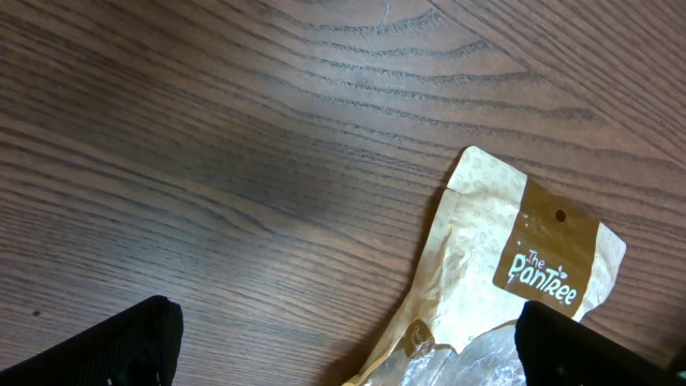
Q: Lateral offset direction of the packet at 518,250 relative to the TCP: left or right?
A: Relative to my fingers, the packet at 518,250 is on my right.
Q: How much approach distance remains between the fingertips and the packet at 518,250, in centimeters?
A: Along the tool axis, the packet at 518,250 sits beyond the tool tip by 9.1 cm.
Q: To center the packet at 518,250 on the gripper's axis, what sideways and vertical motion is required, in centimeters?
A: To center the packet at 518,250 on the tool axis, the gripper moves 9.9 cm to the right and 4.2 cm down.
